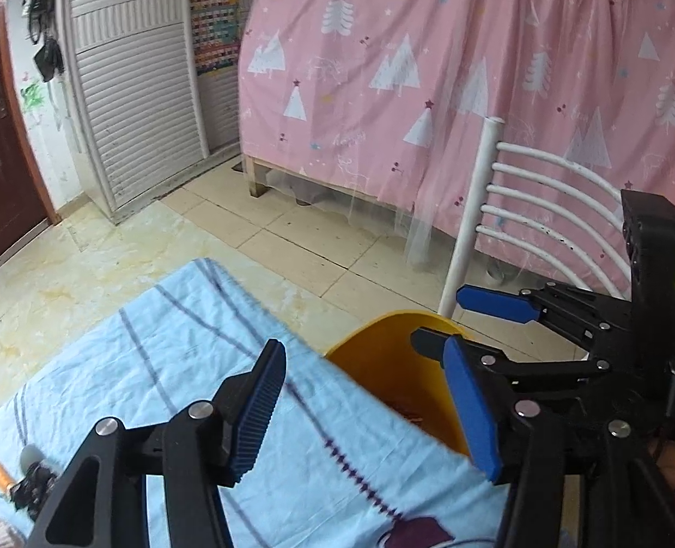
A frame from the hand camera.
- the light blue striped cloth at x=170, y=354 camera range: 0.247 m
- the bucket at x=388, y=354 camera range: 0.462 m
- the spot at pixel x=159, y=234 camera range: 1.586 m
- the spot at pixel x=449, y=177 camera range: 1.100 m
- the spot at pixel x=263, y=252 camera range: 1.482 m
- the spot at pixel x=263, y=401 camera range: 0.097 m
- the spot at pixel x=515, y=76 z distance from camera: 0.826 m
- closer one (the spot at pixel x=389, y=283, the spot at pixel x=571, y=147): the spot at pixel x=571, y=147
